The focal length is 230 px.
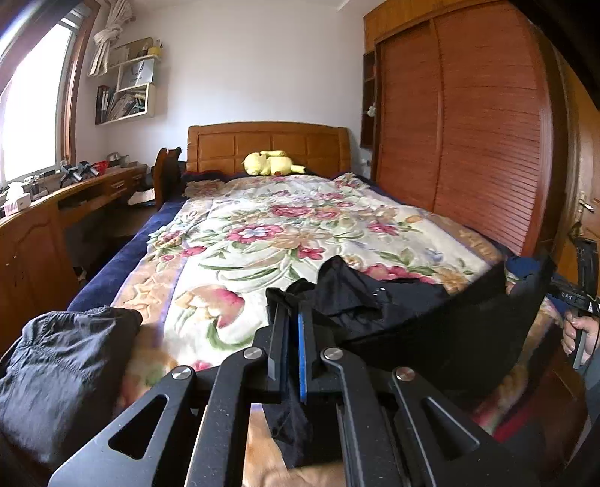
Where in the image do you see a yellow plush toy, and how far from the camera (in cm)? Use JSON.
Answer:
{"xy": [270, 163], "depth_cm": 170.7}

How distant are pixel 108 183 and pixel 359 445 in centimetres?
175.6

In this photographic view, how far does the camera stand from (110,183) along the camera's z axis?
116.6 centimetres

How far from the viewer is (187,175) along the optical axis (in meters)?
1.582

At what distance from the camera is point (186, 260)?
0.641 metres

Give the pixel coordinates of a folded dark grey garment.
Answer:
[56, 371]

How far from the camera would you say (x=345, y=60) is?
1.668 m

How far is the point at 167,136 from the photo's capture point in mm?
1671

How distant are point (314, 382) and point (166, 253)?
2.404ft

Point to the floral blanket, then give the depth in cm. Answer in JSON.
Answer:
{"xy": [285, 225], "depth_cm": 91.5}

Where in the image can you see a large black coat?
(431, 322)

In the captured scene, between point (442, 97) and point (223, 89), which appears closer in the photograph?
point (442, 97)

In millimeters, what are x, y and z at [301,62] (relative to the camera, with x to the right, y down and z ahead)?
(73, -1771, 1625)

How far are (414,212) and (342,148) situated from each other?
130.3cm

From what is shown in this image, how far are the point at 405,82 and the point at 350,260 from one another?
1.494 meters

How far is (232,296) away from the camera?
0.500 metres

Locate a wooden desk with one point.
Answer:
[45,225]

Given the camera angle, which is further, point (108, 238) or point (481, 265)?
point (108, 238)

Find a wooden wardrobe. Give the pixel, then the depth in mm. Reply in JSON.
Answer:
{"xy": [469, 142], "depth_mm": 847}

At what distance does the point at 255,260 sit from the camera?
658 mm

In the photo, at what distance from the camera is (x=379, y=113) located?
1.567m

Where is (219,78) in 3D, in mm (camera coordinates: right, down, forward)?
(-659, -1544, 1549)

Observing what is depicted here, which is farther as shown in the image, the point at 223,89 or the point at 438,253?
the point at 223,89
